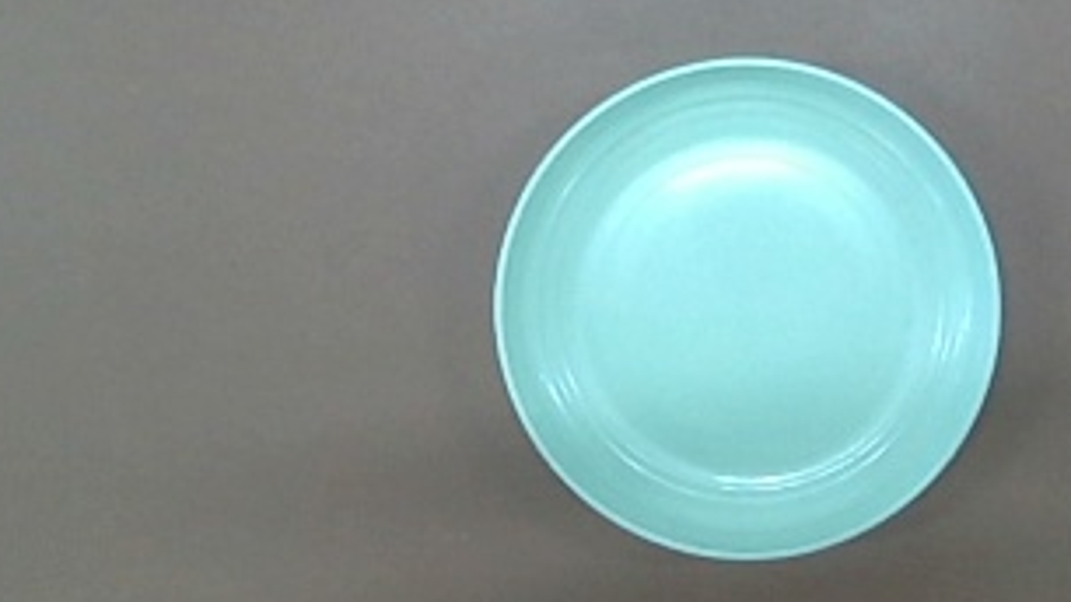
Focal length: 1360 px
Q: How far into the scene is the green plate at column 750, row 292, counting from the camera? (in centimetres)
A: It's 54.4 centimetres away.
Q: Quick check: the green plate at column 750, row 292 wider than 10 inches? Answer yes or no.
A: no
